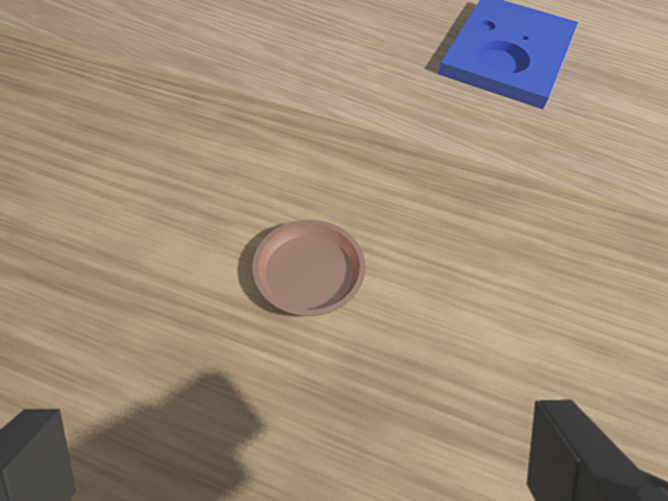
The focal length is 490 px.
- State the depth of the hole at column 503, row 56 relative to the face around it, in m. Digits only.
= 0.007
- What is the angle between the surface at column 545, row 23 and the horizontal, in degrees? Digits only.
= 0
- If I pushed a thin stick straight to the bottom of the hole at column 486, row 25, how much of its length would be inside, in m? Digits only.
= 0.003
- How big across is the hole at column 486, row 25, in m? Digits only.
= 0.013
